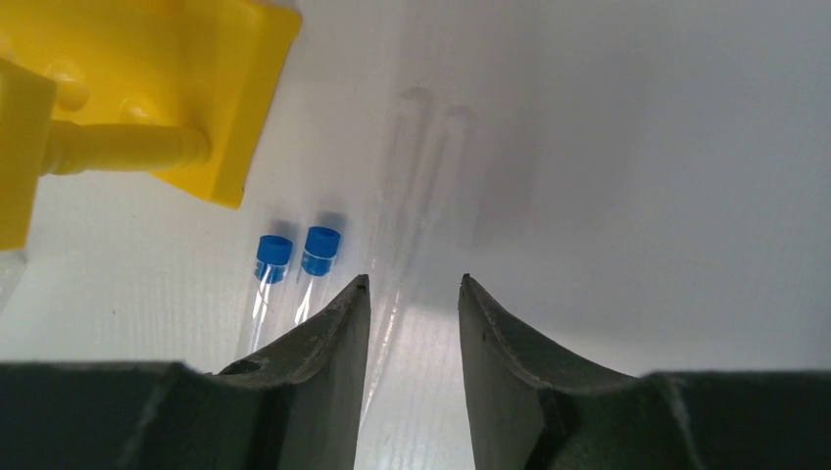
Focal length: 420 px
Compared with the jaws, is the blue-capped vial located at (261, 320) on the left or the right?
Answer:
left
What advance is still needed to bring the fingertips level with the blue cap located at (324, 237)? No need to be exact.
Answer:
approx. 2 centimetres
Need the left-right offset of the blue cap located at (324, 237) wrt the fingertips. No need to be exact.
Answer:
left 3 centimetres
